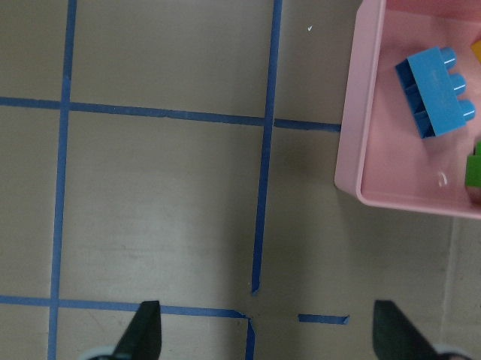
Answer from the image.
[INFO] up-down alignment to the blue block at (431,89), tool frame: 13.3 centimeters up
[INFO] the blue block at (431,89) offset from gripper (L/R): 19.5 centimeters to the right
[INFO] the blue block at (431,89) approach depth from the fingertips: 24.4 centimeters
